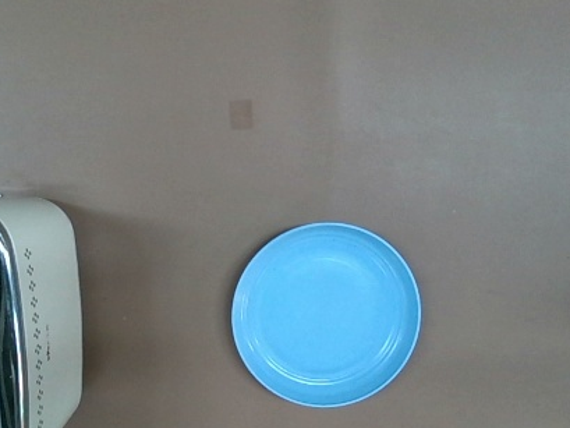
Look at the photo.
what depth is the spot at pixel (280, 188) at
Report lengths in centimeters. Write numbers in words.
Fifty-eight centimetres.

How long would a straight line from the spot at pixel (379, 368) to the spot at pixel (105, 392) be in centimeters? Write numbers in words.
Thirty centimetres.

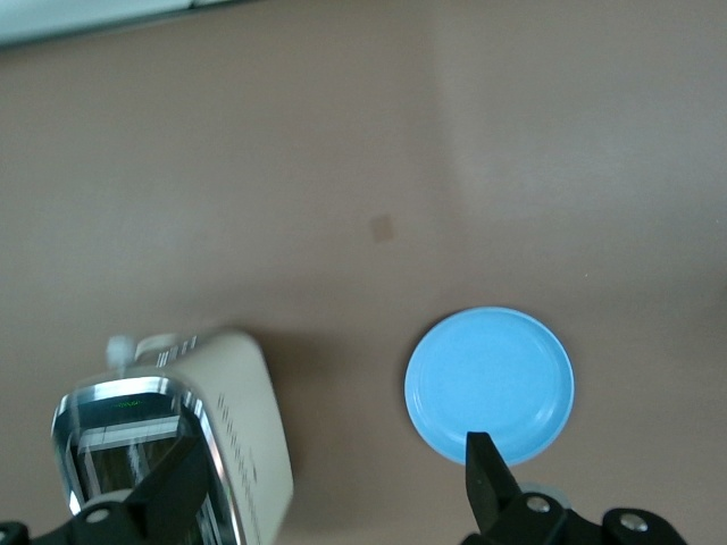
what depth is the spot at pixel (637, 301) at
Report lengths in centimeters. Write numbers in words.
Fifty-one centimetres.

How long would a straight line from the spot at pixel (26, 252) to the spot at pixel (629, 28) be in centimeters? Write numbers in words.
Seventy-seven centimetres.

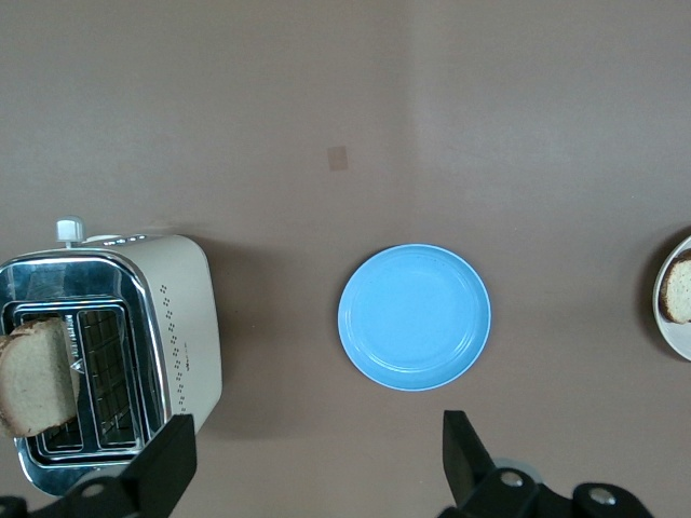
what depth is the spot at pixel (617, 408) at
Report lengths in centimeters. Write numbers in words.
Fifty-eight centimetres.

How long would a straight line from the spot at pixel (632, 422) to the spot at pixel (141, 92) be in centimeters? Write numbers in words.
Eighty centimetres.

